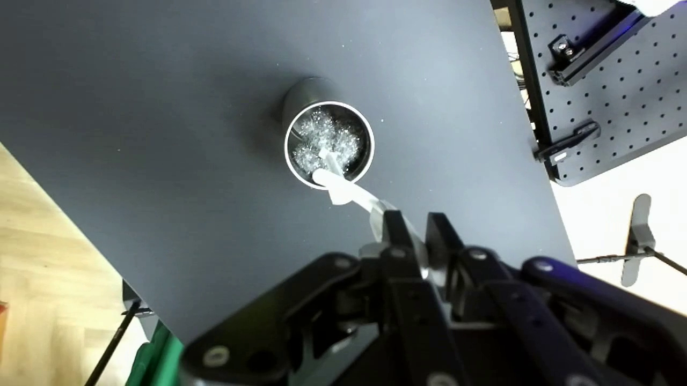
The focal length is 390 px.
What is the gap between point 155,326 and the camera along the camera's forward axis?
4.372ft

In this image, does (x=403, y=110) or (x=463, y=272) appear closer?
(x=463, y=272)

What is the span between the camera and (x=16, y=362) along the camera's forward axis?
1.48m

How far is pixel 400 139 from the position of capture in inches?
24.26

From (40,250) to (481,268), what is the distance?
164.5 centimetres

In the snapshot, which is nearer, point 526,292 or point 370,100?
point 526,292

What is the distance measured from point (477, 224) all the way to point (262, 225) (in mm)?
371

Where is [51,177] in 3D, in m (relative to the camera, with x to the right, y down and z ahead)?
(-0.425, -0.025, 0.570)

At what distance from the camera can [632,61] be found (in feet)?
2.03

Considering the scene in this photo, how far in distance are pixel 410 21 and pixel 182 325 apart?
0.62 metres

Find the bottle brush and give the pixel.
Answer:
[351, 192]

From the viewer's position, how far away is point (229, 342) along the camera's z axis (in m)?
0.09

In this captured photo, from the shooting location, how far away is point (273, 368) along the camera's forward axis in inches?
3.37

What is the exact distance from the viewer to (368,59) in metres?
0.57

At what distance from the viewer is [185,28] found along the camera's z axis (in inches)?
20.65

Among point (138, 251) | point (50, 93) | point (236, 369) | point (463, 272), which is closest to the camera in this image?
point (236, 369)

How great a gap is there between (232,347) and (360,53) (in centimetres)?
53.5

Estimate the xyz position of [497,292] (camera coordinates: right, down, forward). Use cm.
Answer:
(3.9, 2.5, 10.0)
